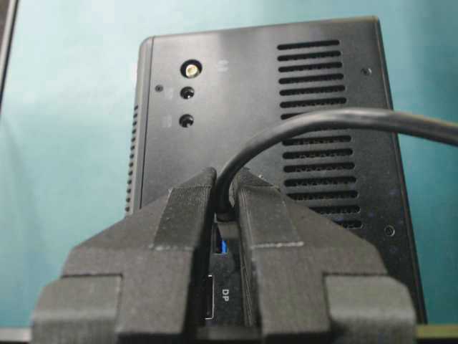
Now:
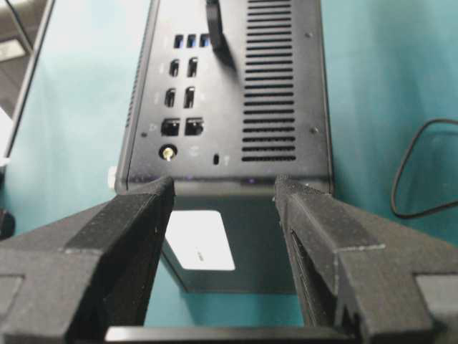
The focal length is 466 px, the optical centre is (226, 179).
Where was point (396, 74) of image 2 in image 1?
[455, 118]
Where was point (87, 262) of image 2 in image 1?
on the gripper
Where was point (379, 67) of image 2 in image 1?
[433, 107]
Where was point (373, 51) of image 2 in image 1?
[424, 81]
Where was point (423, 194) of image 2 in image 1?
out of view
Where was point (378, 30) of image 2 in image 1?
[429, 49]
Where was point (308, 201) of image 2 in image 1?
on the gripper
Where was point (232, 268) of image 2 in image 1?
out of view
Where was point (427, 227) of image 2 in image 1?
out of view
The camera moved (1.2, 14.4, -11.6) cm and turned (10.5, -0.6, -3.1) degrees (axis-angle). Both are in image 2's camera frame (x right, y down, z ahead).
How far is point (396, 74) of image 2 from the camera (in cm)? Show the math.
Match in image 1: (455, 118)
Lens distortion: small
Corrected for the turn = (455, 118) rotated by (-10.5, 0.6, 3.1) degrees = (461, 216)
Disparity in y = 216 − 74 = 142 px
Pixels from centre = 216 − 179 = 37 px
Depth = (focal length × move down − pixels from centre × move ahead) ÷ disparity = (466 × 14.4 − 37 × (-11.6)) ÷ 142 = (6710.4 − (-429.2)) ÷ 142 = 7139.6 ÷ 142 = 50.3 cm
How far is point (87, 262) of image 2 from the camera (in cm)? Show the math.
Match in image 1: it moves with the camera, so can't triangulate
Estimated depth ≈ 8.1 cm
